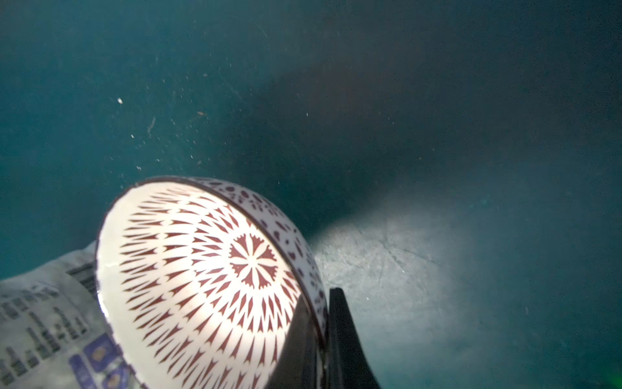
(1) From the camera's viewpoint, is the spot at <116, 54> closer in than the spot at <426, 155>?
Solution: Nope
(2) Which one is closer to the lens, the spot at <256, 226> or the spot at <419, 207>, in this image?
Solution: The spot at <256, 226>
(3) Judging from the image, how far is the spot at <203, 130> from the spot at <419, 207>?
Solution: Around 18.2 centimeters
